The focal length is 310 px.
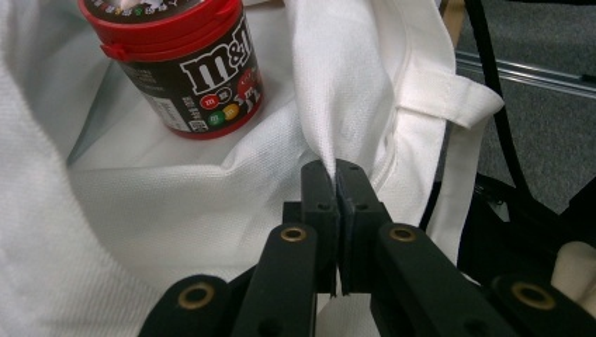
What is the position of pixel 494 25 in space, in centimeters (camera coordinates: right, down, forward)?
(72.4, -52.8, 111.8)

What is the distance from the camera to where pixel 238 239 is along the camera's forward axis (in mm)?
122

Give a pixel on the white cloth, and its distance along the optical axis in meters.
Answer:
[352, 84], 0.128 meters

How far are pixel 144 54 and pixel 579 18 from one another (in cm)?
154.3

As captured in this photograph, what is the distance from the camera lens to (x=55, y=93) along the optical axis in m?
0.165

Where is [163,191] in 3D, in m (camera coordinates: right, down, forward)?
(-0.052, 0.009, 0.117)

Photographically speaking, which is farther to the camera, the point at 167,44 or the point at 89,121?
the point at 89,121

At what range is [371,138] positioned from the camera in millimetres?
138

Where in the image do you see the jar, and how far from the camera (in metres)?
(190,63), 0.127 metres

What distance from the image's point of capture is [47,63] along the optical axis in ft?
0.535

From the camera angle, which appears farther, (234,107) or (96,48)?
(96,48)

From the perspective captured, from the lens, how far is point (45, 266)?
0.085 metres

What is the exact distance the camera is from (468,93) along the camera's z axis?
15.9 centimetres

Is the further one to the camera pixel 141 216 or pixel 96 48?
pixel 96 48

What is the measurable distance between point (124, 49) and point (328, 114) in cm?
8.3

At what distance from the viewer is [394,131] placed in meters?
0.158

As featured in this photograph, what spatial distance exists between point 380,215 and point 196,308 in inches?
1.85

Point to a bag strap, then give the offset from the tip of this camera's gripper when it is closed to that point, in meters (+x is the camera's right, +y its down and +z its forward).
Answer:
(450, 106), offset (0.070, -0.040, 0.045)

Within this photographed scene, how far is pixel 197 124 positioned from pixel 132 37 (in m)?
0.054

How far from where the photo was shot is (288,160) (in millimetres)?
126
